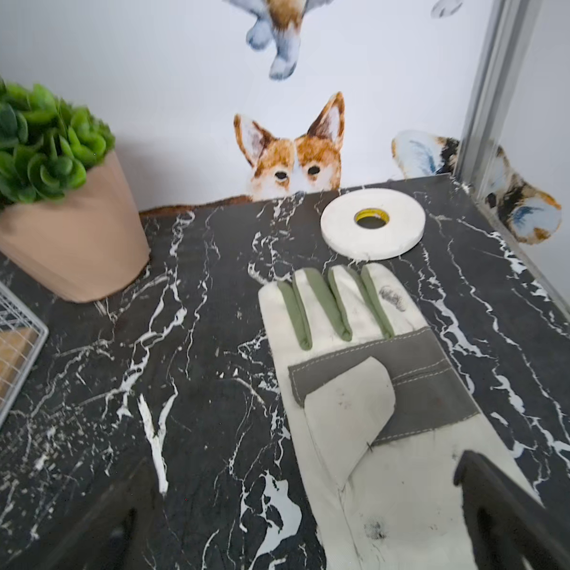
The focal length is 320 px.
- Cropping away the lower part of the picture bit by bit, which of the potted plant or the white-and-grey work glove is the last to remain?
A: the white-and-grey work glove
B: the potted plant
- B
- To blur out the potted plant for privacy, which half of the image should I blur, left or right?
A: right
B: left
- B
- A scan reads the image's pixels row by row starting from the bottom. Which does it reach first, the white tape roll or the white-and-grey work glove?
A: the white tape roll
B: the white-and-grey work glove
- B
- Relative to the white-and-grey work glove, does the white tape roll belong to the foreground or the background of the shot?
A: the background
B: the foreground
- A
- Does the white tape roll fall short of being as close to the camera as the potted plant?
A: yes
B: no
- A
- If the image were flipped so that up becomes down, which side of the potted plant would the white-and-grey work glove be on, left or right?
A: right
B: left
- A
